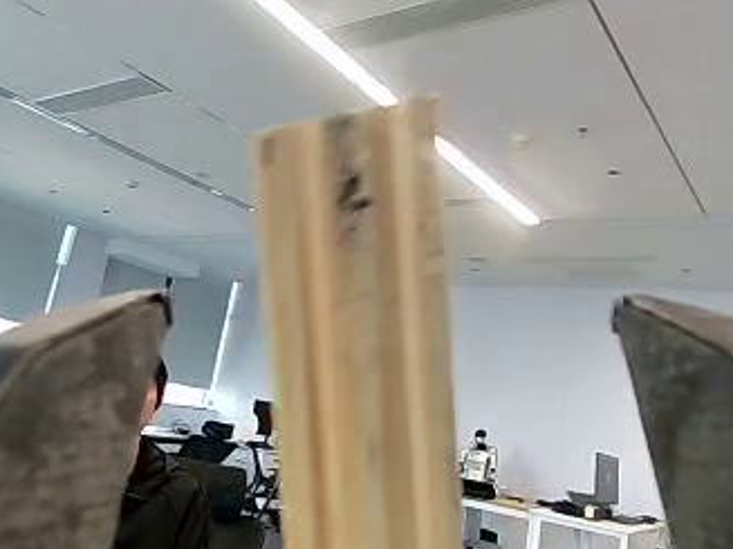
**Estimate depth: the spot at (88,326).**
75 mm.

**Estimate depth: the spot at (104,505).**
76 mm.

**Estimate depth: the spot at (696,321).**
78 mm.

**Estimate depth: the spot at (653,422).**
82 mm.

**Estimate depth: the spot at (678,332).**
78 mm.

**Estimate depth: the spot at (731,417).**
66 mm.

